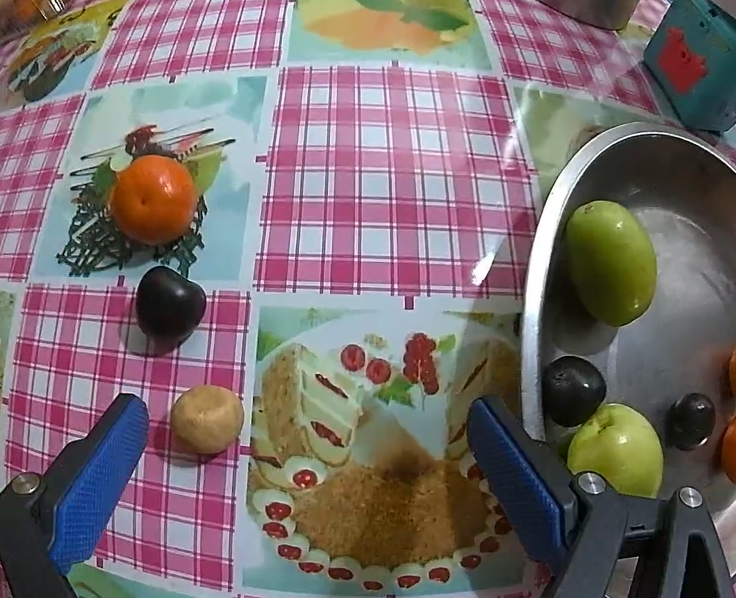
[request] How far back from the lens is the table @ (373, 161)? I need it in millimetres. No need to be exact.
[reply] 174 mm
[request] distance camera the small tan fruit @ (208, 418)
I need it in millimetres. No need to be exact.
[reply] 122 mm
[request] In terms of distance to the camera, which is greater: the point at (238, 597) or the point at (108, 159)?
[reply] The point at (108, 159)
